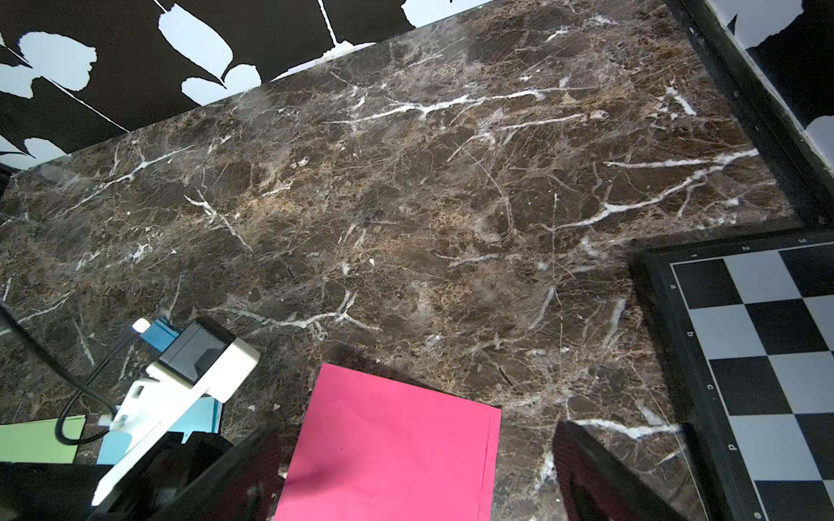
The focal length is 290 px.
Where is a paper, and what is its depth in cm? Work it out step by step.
Location: (395, 454)
Endpoints: (298, 441), (492, 491)
Apparent size = sqrt((492 - 298)^2 + (491 - 441)^2) = 200 px
Real size: about 15.6 cm
Distance from the camera = focal length * real size / apparent size = 290 * 15.6 / 200 = 22.6 cm
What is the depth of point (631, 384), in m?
0.23
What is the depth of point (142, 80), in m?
0.47
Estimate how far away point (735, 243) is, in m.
0.21
